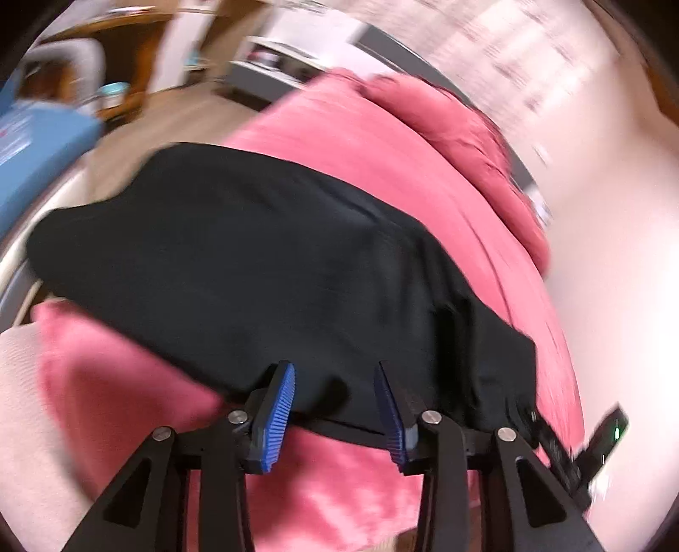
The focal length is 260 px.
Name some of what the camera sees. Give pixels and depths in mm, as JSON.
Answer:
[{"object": "black pants", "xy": [263, 272], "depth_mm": 161}]

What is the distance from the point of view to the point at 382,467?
0.157 m

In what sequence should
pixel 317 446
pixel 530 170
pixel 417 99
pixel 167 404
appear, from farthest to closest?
1. pixel 530 170
2. pixel 417 99
3. pixel 317 446
4. pixel 167 404

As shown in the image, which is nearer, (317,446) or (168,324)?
(168,324)

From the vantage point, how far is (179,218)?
14.1 cm

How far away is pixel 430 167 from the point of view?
66.9cm

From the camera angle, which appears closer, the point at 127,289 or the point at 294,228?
the point at 127,289

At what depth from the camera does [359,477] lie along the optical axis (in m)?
0.144

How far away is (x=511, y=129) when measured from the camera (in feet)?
4.617

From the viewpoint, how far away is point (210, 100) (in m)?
1.082

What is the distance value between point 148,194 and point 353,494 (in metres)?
0.242

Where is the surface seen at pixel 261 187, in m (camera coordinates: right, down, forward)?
(-0.059, -0.088, 0.191)

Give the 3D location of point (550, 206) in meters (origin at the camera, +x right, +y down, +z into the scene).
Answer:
(2.179, -0.923, 1.850)

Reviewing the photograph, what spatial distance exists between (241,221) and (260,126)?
0.820 feet

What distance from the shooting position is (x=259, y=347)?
0.136 meters

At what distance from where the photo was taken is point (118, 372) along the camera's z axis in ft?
0.290

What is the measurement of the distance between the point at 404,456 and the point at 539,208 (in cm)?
281.3

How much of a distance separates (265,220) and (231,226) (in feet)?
0.093
